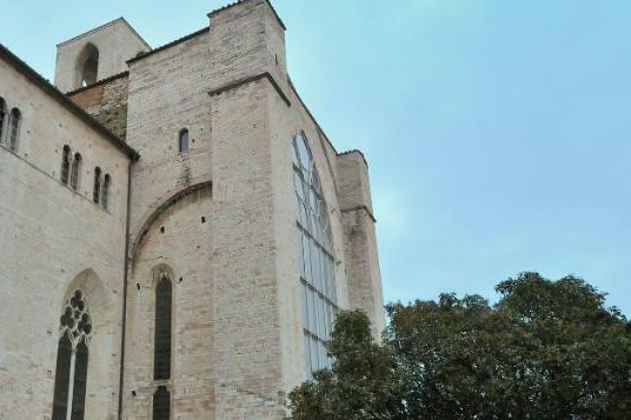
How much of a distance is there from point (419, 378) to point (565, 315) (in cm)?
226

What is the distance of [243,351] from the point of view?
12.5m

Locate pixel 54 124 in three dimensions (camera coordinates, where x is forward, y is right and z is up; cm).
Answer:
(1327, -583, 193)

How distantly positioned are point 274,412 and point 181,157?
6.90 m

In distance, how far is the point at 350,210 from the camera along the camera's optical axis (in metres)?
22.2

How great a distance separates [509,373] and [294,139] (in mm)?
11043

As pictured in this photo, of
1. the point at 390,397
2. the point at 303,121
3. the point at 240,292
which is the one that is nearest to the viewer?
the point at 390,397

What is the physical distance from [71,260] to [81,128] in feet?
11.2

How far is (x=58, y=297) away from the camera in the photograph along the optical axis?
12.0 m

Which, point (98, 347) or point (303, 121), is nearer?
point (98, 347)

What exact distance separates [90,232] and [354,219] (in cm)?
1058

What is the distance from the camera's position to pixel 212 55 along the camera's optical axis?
1629 centimetres

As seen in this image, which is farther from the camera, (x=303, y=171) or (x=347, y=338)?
(x=303, y=171)

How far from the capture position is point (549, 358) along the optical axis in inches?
285

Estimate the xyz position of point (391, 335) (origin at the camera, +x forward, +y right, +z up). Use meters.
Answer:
(8.75, 0.92, -1.71)

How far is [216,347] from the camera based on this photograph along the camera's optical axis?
41.6 ft

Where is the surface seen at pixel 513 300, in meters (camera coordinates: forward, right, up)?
(9.26, 2.54, -1.27)

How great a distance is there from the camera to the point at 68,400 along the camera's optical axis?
39.1ft

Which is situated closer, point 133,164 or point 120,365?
point 120,365

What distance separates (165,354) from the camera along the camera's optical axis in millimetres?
13649

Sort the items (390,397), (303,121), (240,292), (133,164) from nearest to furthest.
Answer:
(390,397) < (240,292) < (133,164) < (303,121)

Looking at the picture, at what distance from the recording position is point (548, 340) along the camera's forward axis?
7900mm

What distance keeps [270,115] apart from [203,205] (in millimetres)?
2580
